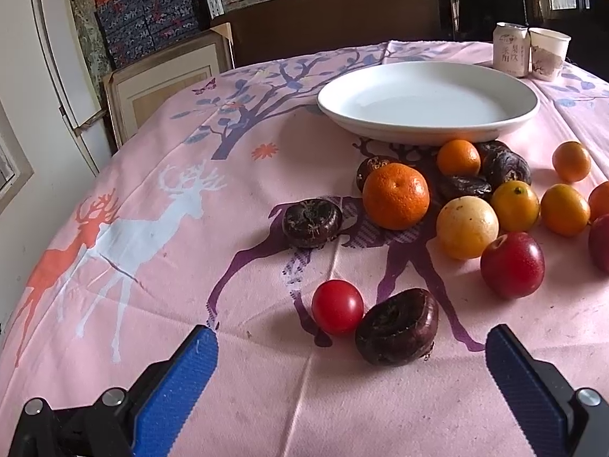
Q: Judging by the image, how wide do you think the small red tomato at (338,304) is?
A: 0.028 m.
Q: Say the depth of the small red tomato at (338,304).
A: 0.168 m.
